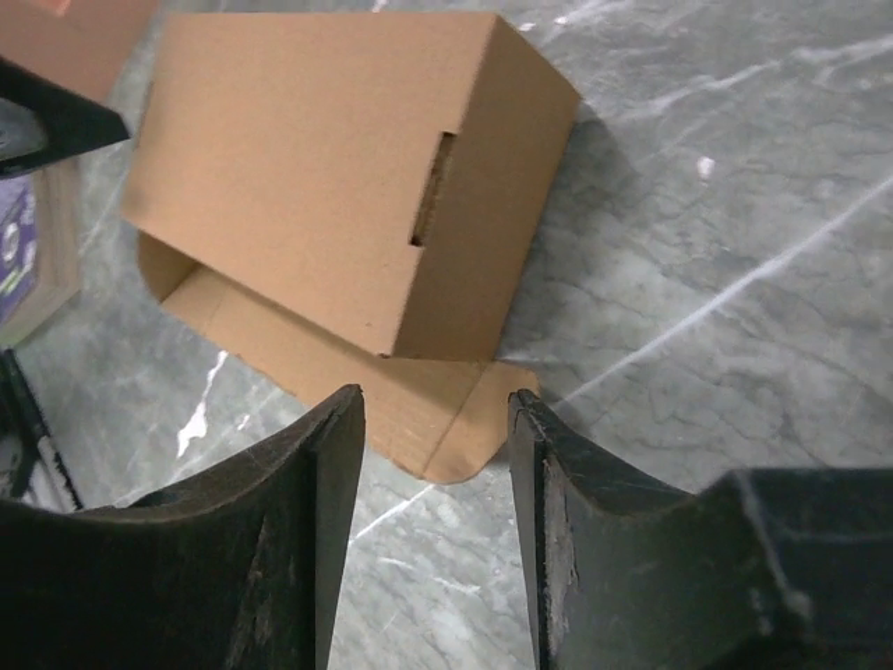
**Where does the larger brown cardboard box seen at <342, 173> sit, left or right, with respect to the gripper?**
left

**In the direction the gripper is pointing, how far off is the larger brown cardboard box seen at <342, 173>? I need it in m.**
0.055 m

